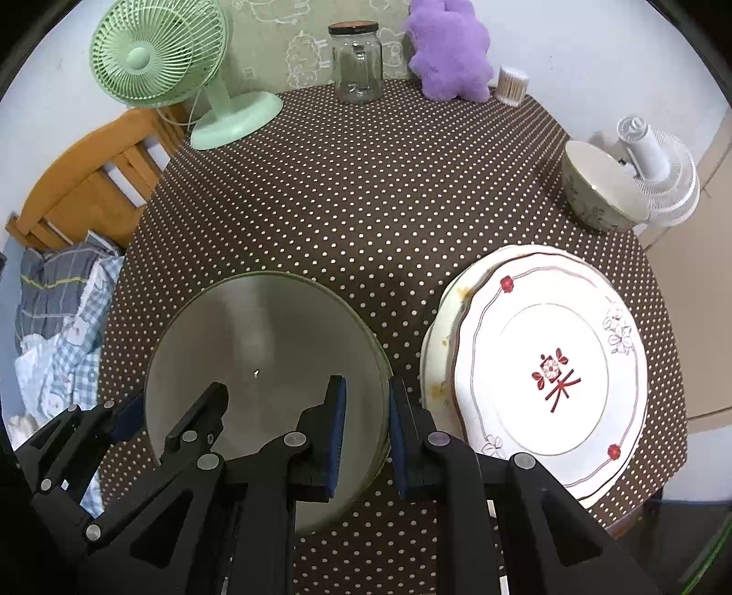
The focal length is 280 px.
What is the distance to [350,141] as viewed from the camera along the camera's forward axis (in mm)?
309

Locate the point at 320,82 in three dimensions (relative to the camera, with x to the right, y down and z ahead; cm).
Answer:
(-8.1, -43.7, 39.8)

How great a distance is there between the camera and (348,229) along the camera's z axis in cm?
25.2

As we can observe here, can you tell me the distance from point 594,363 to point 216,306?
26.2 centimetres

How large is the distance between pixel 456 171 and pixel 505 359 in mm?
218

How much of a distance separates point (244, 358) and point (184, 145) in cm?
46.7

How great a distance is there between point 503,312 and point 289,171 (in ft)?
0.90

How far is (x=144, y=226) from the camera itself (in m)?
0.29

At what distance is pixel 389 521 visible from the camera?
16.1 cm

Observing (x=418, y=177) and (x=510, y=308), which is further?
(x=418, y=177)

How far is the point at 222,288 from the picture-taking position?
134 millimetres

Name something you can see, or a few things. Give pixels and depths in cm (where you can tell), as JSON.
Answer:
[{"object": "bowl", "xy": [600, 188]}, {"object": "green fan", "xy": [151, 59]}, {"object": "brown dotted table", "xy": [366, 193], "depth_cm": 27.0}]

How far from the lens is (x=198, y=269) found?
0.821ft

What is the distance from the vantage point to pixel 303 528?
8.3 cm

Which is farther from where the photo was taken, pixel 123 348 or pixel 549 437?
pixel 123 348

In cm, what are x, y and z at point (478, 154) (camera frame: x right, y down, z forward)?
(14.4, -19.8, 29.2)

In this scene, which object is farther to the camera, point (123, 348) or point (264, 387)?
point (123, 348)

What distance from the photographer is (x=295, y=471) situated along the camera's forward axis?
6.6cm
